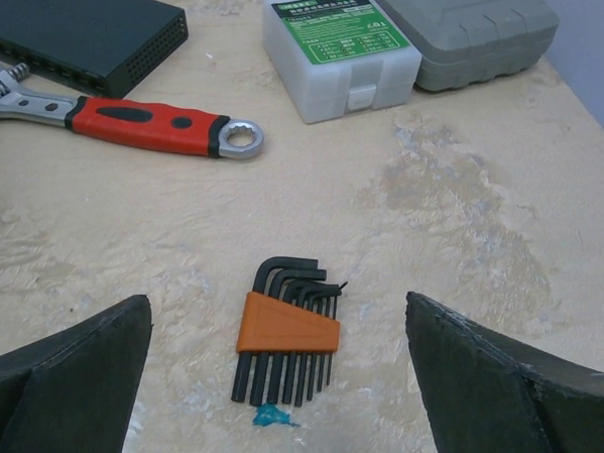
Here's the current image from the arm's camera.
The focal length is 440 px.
**Question:** Give me the depth of the red-handled adjustable wrench at [90, 111]. [inches]
**Answer:** 11 inches

**Question:** Give me the depth of pixel [314, 131]. [inches]
**Answer:** 12 inches

**Question:** Give me the depth of the grey case at [463, 28]. [inches]
**Answer:** 13 inches

**Question:** Give me the depth of the flat black box at [70, 28]. [inches]
**Answer:** 13 inches

**Question:** Give me the depth of pixel [541, 380]. [inches]
**Answer:** 3 inches

**Question:** Give me the depth of pixel [315, 241]. [inches]
**Answer:** 10 inches

**Question:** Report the depth value at the green label at [342, 53]. [inches]
**Answer:** 12 inches

**Question:** Distance from the red-handled adjustable wrench at [90, 111] to pixel [541, 380], in inches?
**Answer:** 12 inches

